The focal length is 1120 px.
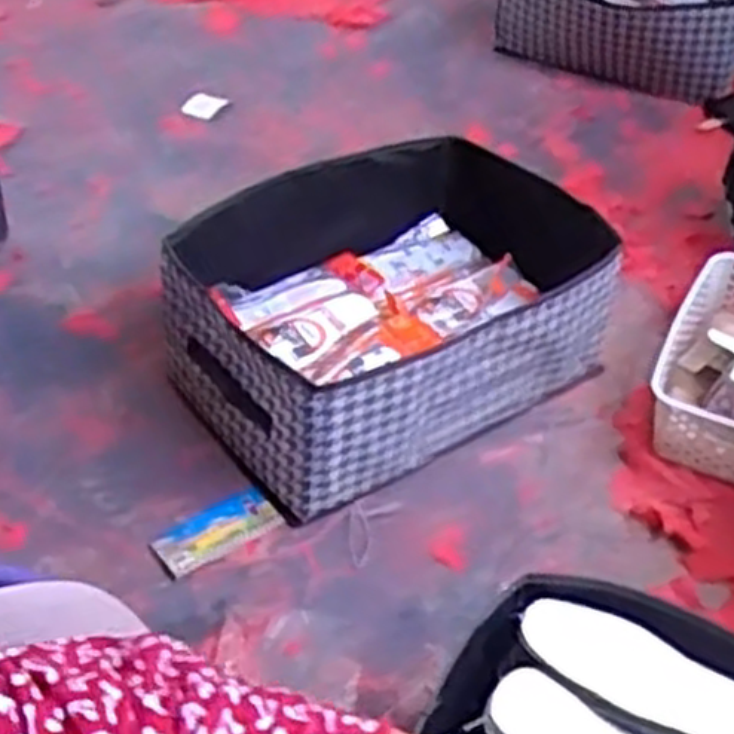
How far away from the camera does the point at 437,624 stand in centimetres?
102.9

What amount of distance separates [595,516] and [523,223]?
0.373 metres

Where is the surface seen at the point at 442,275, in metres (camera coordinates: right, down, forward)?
(0.090, -0.110, 1.337)

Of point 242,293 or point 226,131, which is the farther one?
point 226,131

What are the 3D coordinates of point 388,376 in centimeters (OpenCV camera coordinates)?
(2.0, 0.9, 102.5)

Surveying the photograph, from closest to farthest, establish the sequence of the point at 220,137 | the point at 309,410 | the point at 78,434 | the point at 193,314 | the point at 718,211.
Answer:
the point at 309,410
the point at 193,314
the point at 78,434
the point at 718,211
the point at 220,137

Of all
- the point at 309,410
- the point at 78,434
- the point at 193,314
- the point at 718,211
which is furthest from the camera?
the point at 718,211

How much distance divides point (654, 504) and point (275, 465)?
38.4 centimetres

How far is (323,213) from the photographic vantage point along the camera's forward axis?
1.313 meters

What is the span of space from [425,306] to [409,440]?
0.228 meters

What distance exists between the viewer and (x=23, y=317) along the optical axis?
140.4 centimetres

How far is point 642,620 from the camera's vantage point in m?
0.834

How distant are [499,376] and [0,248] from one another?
0.756 meters

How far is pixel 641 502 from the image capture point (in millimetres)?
1166

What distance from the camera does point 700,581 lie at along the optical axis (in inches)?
43.13

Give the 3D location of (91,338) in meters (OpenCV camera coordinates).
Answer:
(-0.333, -0.035, 1.355)

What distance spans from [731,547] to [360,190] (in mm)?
580

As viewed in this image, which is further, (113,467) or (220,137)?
(220,137)

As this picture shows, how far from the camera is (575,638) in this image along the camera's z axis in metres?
0.835

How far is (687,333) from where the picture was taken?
1278mm

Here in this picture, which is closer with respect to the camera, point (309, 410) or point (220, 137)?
point (309, 410)

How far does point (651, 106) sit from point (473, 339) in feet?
3.021

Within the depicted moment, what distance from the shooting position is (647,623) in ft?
2.734
